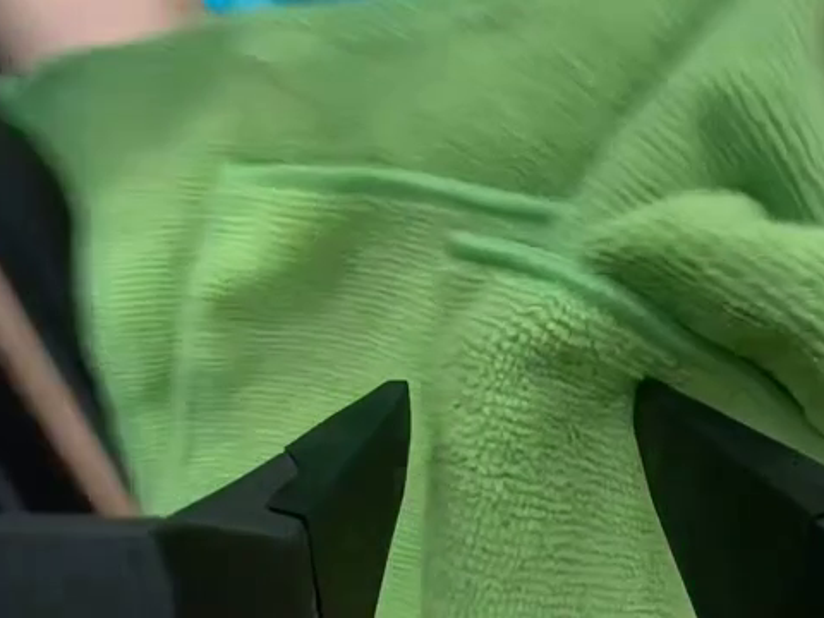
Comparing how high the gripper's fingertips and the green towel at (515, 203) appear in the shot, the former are lower.
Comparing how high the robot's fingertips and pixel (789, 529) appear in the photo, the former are higher.
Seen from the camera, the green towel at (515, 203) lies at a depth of 12.0 cm.
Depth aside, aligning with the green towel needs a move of 0.2 cm left and 3.7 cm up.
